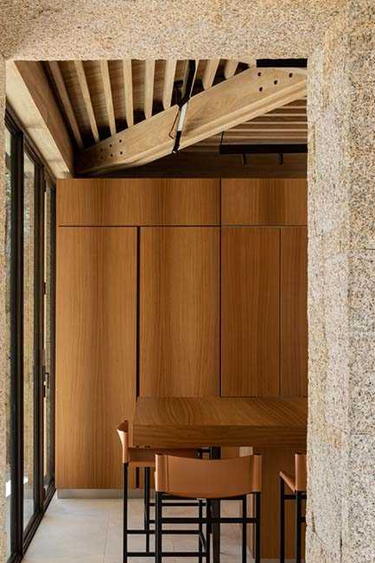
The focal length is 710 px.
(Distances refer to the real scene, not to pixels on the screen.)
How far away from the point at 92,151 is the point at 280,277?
2001 millimetres

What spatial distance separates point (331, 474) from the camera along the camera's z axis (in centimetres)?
197

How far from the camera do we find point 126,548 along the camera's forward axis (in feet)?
12.7

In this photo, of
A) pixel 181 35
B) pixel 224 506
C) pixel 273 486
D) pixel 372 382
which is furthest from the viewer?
pixel 224 506

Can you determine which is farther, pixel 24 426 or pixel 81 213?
pixel 81 213

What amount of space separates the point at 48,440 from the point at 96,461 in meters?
0.43

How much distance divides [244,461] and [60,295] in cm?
311

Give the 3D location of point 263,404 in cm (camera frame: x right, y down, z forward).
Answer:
(48, 77, 445)

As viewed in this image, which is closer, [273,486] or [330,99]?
[330,99]

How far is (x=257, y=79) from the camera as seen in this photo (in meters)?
4.77

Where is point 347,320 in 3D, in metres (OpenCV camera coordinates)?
(0.41, 0.10, 1.86)

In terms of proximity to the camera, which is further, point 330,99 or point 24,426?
point 24,426

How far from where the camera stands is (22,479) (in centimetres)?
412

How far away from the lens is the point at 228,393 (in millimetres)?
5836

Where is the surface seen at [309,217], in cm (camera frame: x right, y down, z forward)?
(39, -20, 234)

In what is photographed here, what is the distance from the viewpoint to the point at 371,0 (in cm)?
192

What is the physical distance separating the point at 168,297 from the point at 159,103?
5.01ft

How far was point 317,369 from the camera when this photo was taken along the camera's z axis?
2143 millimetres

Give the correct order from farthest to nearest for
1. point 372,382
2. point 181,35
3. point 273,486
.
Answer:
point 273,486
point 181,35
point 372,382

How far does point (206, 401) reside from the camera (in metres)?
4.65

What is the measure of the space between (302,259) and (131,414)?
6.23ft

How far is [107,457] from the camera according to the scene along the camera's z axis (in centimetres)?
581

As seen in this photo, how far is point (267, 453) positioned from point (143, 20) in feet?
8.59
